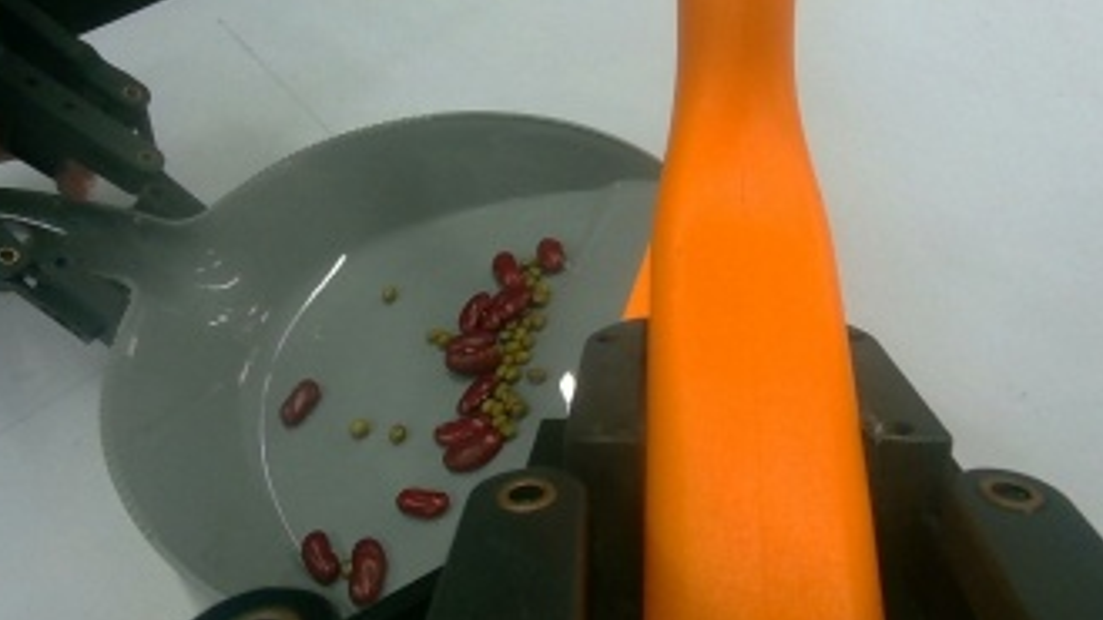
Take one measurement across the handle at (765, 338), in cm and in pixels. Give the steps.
Actual span ≈ 2.2 cm
Edge pixels: (649, 341), (847, 336)
Span in pixels = √((847 − 649)² + (341 − 336)²) = 198 px
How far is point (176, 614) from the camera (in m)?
0.196
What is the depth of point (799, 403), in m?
0.077
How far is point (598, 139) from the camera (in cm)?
26.3
